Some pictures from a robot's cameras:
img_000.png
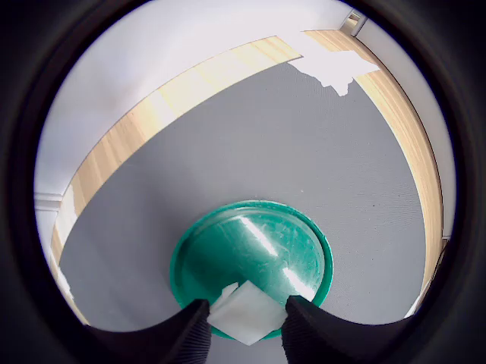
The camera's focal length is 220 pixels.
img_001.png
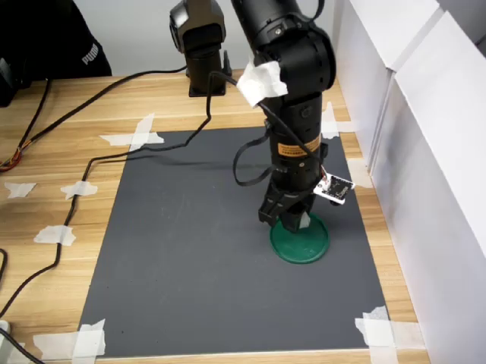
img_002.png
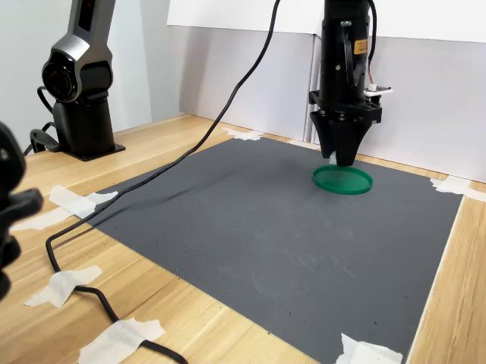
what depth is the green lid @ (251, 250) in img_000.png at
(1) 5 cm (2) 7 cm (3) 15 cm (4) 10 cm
4
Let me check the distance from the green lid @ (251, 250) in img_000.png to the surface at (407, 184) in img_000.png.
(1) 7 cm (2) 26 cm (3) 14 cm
3
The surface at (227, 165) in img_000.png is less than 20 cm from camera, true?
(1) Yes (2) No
1
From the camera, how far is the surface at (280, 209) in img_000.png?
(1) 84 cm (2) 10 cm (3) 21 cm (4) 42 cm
2
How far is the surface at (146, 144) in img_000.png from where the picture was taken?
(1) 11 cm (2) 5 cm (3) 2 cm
1
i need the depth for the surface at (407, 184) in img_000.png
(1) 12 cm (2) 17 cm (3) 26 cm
1
